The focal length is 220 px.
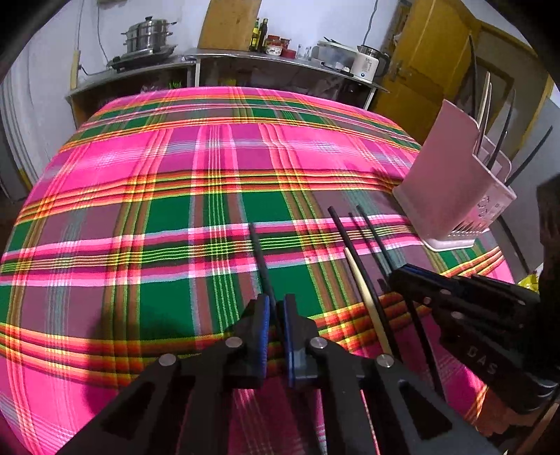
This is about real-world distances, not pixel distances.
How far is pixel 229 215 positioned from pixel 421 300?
6.03 inches

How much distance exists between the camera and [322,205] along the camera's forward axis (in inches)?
7.53

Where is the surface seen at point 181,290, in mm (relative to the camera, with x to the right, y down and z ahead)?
(-60, 28, 123)

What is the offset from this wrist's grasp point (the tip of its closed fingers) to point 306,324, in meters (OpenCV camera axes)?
(0.013, 0.001, -0.038)

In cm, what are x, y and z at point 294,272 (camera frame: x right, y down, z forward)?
(1.1, 1.9, 14.7)

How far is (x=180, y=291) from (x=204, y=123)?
9.01 inches

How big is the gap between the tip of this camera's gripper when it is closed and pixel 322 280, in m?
0.038

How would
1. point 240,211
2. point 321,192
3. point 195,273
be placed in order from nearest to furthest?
point 195,273, point 240,211, point 321,192

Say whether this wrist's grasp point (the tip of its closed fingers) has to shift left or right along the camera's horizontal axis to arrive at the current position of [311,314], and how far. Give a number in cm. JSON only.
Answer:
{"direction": "right", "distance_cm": 2.2}

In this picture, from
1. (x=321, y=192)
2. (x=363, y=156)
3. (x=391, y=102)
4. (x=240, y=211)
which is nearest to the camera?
(x=240, y=211)

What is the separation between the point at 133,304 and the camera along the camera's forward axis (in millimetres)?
109

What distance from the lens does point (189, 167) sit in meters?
0.186

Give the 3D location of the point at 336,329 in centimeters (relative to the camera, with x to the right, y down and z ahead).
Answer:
(3.8, 5.5, 12.9)

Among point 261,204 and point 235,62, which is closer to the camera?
point 261,204

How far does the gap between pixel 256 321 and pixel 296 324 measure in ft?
0.059

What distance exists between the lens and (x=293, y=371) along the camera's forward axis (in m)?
0.066

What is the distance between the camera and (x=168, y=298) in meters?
0.118

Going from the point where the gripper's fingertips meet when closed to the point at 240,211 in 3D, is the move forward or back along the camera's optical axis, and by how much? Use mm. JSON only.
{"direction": "forward", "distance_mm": 37}

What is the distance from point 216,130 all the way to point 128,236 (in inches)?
6.87

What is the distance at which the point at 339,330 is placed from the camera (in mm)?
129

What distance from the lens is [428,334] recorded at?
0.443 feet

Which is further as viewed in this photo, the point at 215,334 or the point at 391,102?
the point at 391,102

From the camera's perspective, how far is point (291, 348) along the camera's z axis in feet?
0.251

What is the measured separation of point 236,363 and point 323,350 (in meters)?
0.033

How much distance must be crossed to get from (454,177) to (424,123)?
185.6cm

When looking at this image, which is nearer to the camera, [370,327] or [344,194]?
[370,327]

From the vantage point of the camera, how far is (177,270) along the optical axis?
0.426 ft
